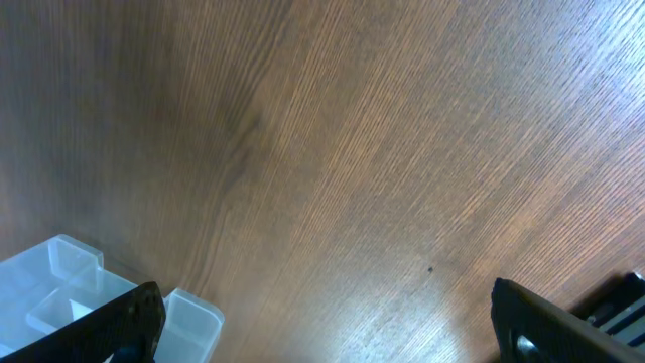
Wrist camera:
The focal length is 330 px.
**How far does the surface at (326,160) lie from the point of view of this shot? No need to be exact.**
11 inches

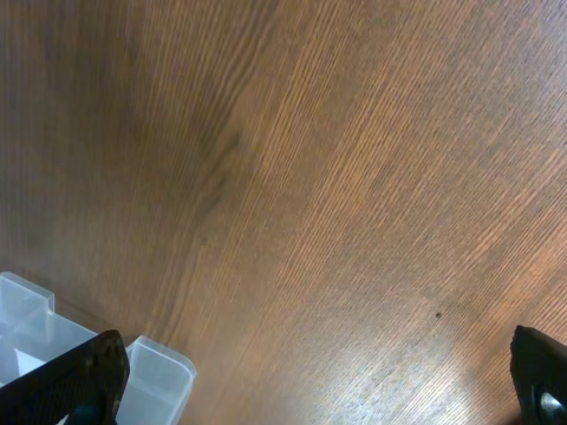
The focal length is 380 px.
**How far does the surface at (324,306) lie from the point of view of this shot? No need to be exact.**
12 inches

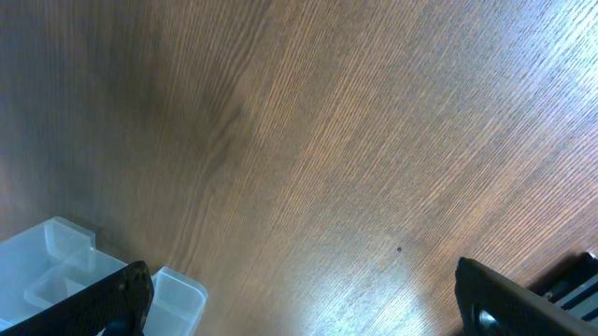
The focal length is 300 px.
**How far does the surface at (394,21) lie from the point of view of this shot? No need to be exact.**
8 inches

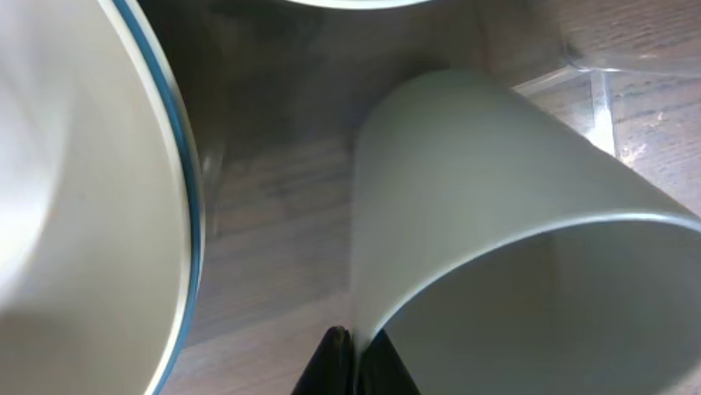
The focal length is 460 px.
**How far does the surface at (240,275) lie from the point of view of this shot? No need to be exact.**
8 inches

